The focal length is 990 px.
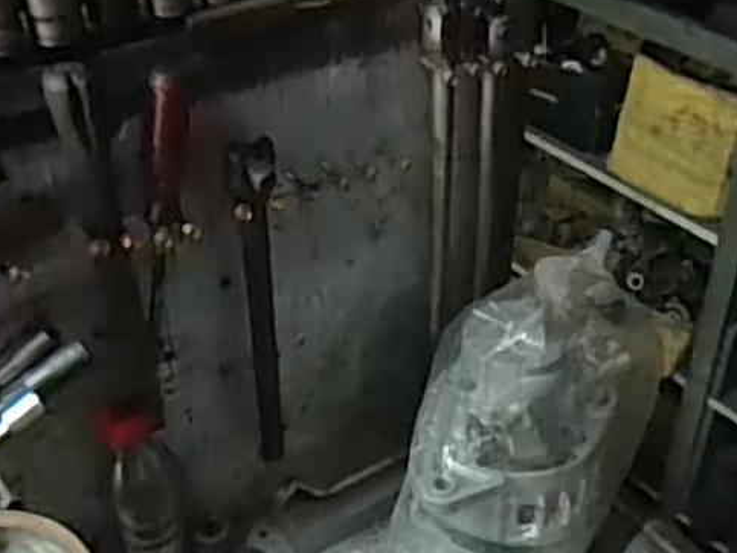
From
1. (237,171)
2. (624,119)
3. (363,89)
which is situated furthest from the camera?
(624,119)

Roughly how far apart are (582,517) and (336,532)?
0.205 metres

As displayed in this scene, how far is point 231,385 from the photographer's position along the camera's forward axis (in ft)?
2.361

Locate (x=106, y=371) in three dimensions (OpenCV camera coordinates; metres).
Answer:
(-0.163, 0.060, 0.632)

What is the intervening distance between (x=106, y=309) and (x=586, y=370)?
0.307 metres

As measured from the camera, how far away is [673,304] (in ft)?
5.205

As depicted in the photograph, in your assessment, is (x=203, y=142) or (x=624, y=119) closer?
(x=203, y=142)

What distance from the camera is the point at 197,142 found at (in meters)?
0.591

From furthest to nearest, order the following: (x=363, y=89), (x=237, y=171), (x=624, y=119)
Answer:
(x=624, y=119) → (x=363, y=89) → (x=237, y=171)

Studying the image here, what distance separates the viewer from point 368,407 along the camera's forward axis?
826 millimetres

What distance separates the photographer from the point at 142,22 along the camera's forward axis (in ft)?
1.780

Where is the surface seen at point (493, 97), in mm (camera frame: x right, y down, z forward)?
(89, -125, 693)

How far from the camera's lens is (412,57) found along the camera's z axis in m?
0.653

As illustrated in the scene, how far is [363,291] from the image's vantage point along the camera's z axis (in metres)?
0.744

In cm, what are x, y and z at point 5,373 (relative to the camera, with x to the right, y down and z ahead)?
(-20.0, 5.4, 56.4)

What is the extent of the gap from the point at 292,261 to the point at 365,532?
0.766ft

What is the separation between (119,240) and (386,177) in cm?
20.6

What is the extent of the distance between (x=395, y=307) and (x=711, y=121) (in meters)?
0.825

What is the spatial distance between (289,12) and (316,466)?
386 mm

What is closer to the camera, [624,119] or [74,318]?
[74,318]

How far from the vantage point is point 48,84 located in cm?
51.0

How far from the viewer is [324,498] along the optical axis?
29.80 inches
